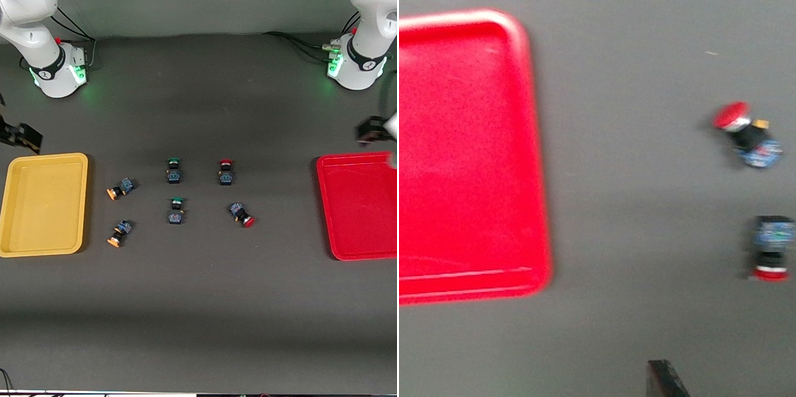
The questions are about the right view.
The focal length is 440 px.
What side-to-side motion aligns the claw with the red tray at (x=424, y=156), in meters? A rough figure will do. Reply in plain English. Seen from the wrist camera, the red tray at (x=424, y=156) is offset from the fingertips by 0.14 m left.
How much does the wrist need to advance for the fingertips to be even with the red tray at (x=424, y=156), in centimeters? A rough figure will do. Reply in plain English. Looking down the gripper's axis, the fingertips are behind the red tray at (x=424, y=156) by 38 cm.
